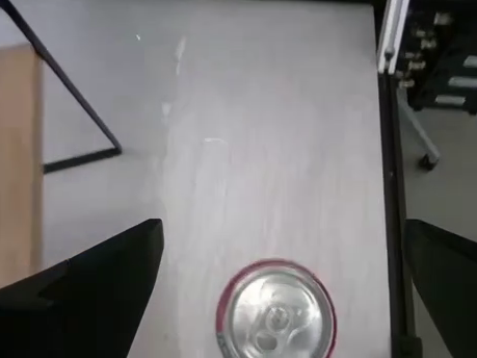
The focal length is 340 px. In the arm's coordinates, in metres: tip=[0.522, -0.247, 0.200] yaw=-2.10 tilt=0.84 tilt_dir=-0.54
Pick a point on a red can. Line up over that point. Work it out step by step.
Red can: at (276, 317)
Going straight down, the gripper lands at: (267, 280)
Offset right in the image ≈ 0.005 m
Offset up in the image ≈ -0.018 m
Image right, in the arm's axes = (cos(yaw), sin(yaw)) = (cos(-2.10), sin(-2.10)) = (-0.505, -0.863)
Image up, in the arm's axes = (-sin(yaw), cos(yaw)) = (0.863, -0.505)
Move = offset right × image right + offset up × image up = 0.005 × (-0.505, -0.863) + (-0.018) × (0.863, -0.505) = (-0.018, 0.005) m
Goal = tip + move = (0.522, -0.247) + (-0.018, 0.005) = (0.504, -0.242) m
Length of the move = √((-0.018)² + 0.005²) = 0.019 m
Lined up before the move (within 0.02 m)? 0.019 < 0.02, so yes
